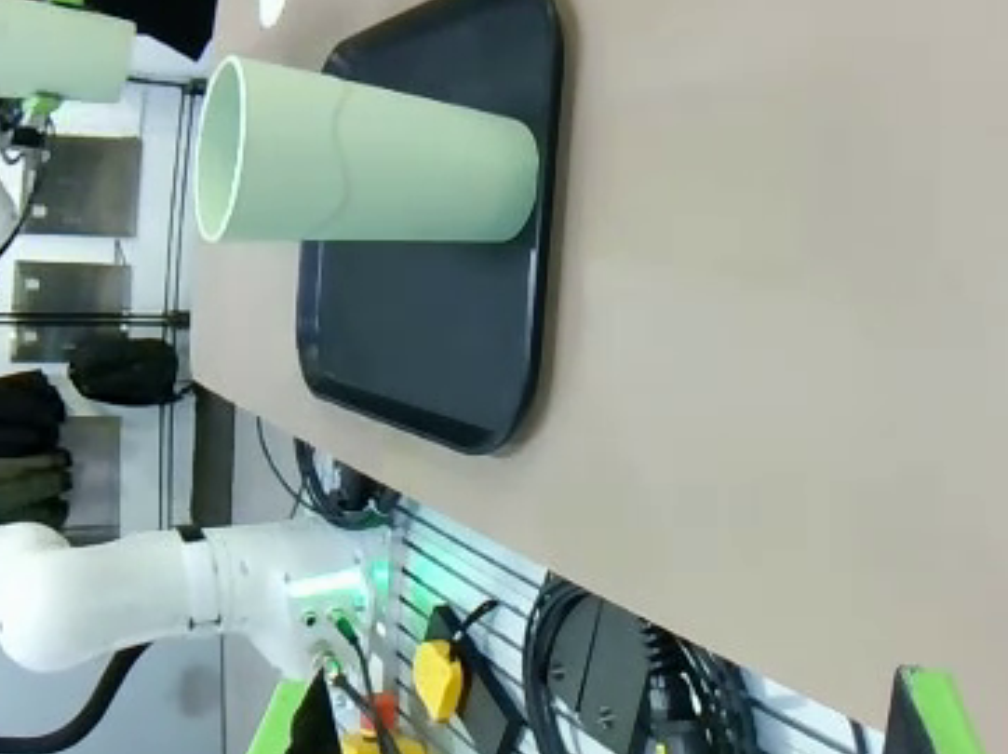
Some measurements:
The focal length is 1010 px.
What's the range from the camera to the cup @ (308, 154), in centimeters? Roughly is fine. 42
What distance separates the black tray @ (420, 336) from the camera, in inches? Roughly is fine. 24
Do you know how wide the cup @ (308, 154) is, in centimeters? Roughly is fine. 7
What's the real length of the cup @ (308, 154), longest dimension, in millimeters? 173
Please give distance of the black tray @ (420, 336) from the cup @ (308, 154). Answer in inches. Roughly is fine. 8
